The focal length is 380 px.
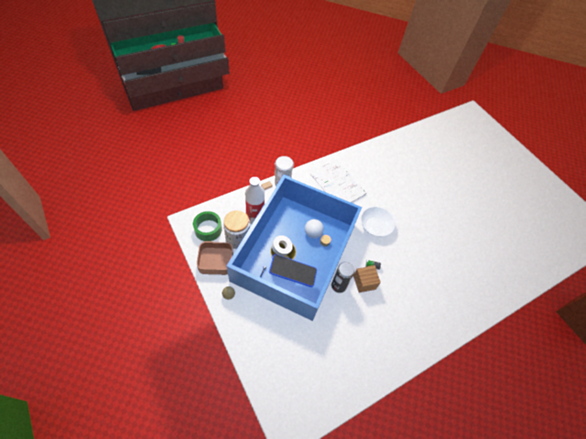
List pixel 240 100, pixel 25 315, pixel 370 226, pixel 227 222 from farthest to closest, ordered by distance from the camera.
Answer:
pixel 240 100, pixel 25 315, pixel 370 226, pixel 227 222

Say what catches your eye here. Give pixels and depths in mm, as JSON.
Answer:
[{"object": "book", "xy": [338, 181], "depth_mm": 1492}, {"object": "can", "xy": [283, 168], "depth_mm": 1364}]

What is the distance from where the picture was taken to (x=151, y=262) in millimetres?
2068

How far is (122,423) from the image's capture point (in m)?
1.655

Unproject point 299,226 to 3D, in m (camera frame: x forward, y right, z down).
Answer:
(1.380, 0.025, 0.025)

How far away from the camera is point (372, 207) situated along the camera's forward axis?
140.8 centimetres

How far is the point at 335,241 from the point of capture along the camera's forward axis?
1357 mm

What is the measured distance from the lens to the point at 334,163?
1541 millimetres

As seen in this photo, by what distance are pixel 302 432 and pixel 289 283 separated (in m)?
0.433

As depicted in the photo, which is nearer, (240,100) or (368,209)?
(368,209)

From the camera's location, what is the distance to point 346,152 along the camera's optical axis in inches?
62.81

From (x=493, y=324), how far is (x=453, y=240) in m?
0.313

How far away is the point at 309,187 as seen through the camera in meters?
1.332

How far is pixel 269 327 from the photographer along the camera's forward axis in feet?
3.865

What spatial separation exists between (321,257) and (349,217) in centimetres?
17.8

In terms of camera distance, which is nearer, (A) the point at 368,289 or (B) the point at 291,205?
(A) the point at 368,289

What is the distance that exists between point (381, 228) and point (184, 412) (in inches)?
47.04

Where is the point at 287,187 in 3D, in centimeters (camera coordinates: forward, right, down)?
(138.8, -2.2, -11.5)
